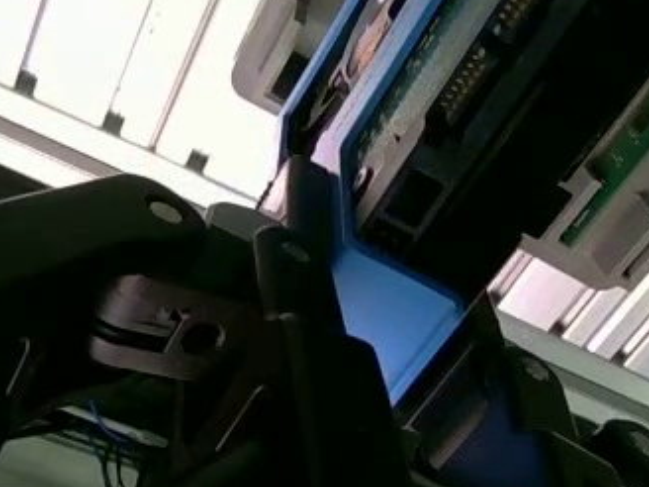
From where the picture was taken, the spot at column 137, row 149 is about 0.353 meters away.
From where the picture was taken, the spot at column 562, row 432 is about 0.111 meters away.
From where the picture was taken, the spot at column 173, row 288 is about 0.105 meters away.
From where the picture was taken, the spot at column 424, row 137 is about 0.126 meters away.
